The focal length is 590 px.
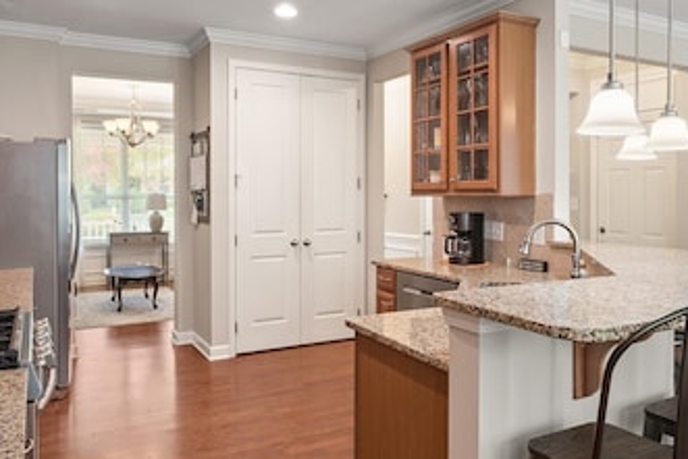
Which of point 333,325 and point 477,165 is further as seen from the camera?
point 333,325

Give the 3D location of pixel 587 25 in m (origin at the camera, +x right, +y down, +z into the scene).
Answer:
(1.63, -1.37, 3.89)

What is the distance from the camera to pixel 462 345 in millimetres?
1531

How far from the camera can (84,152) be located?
25.7 feet

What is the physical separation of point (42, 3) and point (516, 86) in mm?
3099

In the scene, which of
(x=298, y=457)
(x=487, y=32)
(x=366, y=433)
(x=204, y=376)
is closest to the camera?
(x=366, y=433)

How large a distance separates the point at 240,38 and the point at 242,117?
621 millimetres

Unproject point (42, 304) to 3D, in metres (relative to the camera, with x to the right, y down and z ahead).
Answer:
(-1.84, 0.45, 3.58)

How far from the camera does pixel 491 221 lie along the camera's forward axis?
4.00m

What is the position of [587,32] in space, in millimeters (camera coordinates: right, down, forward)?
(1627, -1332, 3899)

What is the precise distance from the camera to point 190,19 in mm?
4164

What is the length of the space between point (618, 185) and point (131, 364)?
451 cm

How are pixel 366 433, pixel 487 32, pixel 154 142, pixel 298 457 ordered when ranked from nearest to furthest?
pixel 366 433 → pixel 298 457 → pixel 487 32 → pixel 154 142

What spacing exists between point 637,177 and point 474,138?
7.91 feet

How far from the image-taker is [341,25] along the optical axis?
4.39 metres

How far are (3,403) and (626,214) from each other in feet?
17.5

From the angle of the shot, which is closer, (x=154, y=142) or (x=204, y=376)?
(x=204, y=376)

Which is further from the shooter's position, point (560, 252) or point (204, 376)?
point (204, 376)

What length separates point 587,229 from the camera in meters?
5.86

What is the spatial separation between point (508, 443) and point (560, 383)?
233 mm

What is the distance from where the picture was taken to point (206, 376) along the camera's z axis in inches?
165

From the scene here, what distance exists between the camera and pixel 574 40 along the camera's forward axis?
3.85m

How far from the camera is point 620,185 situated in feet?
18.0
